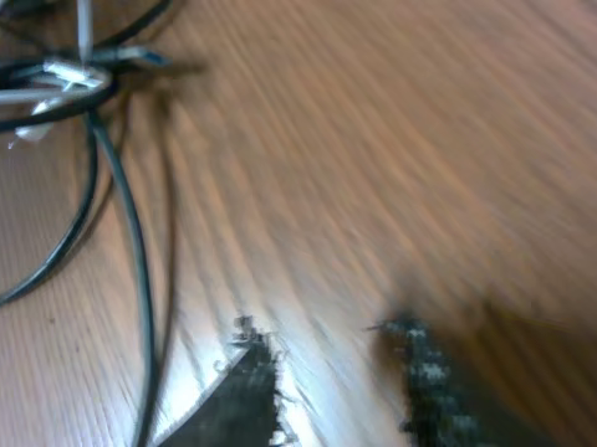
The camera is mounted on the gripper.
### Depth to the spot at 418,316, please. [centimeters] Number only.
12.0

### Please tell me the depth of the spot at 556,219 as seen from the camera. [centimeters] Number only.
11.3

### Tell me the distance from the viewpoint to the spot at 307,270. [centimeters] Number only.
13.8

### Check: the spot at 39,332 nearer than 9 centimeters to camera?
No

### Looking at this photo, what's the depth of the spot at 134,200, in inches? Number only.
6.9

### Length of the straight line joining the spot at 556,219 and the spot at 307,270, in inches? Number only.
3.1

